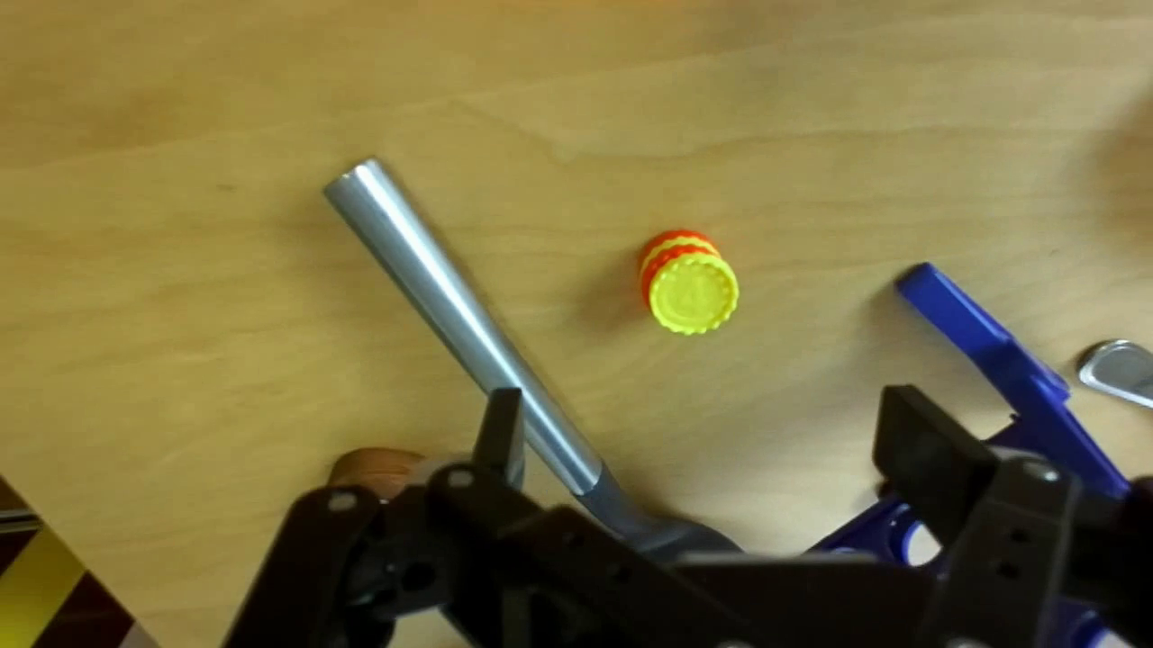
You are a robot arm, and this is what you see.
check: width of the yellow disc at <694, 291> < 1cm? (Y/N)
N
How far into the scene is the yellow disc at <694, 291>, counting from the camera? Reply in plain English.
The depth is 22.8cm.
